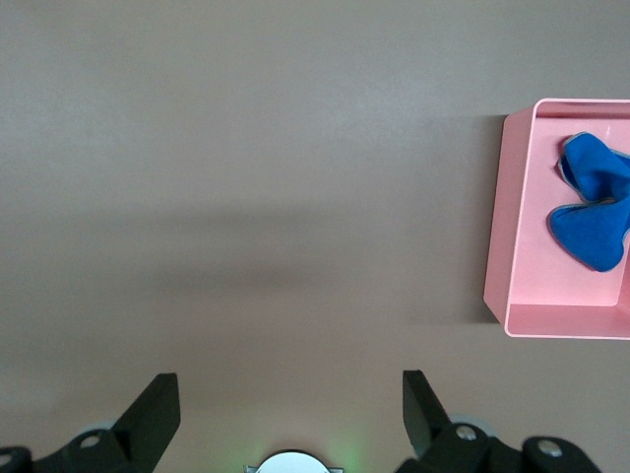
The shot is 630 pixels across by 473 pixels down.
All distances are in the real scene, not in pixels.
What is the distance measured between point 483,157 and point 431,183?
8.8cm

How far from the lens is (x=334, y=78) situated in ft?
1.850

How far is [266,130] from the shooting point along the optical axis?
0.583 m

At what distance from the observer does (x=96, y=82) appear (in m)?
0.576

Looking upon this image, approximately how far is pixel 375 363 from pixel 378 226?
0.243 metres

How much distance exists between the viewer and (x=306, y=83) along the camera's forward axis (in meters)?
0.567

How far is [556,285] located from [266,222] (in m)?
0.487

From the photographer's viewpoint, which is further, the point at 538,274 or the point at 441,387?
the point at 441,387

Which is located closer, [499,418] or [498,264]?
[498,264]

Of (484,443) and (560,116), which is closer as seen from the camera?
(484,443)

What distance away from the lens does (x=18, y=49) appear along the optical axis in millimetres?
569

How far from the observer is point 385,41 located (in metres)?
0.551

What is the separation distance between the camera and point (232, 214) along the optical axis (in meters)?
0.613

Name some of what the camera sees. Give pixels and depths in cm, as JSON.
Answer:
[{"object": "cloth", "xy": [590, 201], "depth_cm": 57.4}]

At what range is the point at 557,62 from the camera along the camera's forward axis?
0.551 metres

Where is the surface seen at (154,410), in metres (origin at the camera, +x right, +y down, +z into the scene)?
(-0.055, 0.058, 0.127)

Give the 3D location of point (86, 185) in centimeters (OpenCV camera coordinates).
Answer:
(-37.3, -8.4, 61.1)

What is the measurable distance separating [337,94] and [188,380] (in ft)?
1.809
